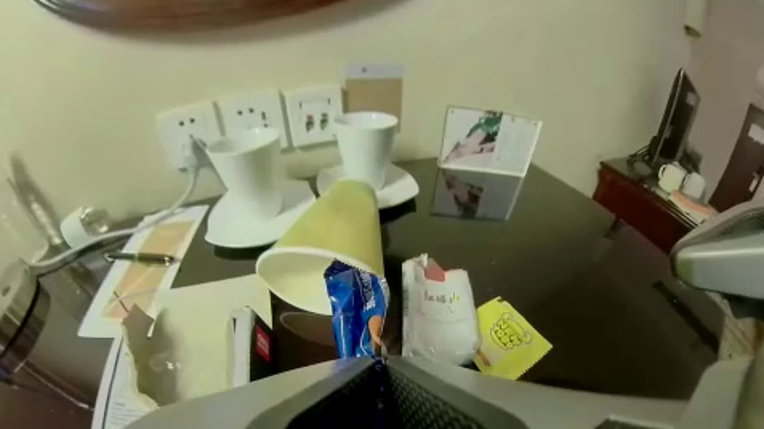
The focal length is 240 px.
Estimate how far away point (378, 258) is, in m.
0.18
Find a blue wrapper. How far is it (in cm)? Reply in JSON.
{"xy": [356, 308], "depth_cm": 12.9}
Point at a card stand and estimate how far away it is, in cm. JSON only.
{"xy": [484, 164], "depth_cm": 41.9}
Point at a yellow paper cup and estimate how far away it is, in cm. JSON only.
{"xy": [329, 250], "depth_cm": 15.8}
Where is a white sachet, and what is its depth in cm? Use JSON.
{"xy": [436, 311], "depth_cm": 18.8}
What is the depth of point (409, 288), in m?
0.19
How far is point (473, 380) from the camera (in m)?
0.07
